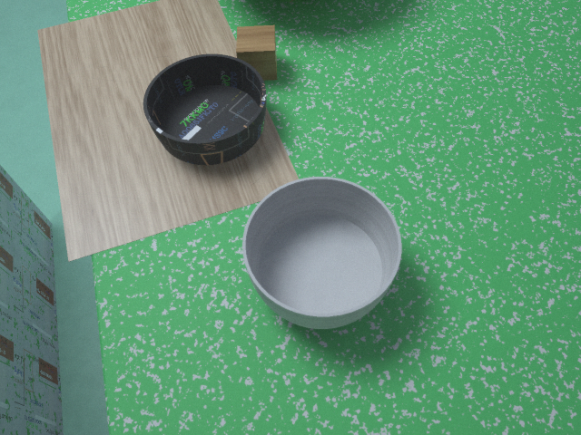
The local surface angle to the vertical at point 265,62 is 0 degrees.
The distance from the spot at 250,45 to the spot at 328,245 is 221 mm.
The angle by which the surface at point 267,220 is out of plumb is 9 degrees.
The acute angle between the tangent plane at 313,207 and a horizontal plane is 75 degrees.
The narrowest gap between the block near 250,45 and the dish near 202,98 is 6 mm.
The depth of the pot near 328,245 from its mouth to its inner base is 44 mm.
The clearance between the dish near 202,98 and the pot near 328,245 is 77 mm.
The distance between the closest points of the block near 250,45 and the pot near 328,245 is 165 mm.
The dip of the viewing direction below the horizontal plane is 59 degrees.
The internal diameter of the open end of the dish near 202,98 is 107 mm.
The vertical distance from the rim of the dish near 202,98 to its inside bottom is 34 mm.
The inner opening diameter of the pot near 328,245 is 111 mm.
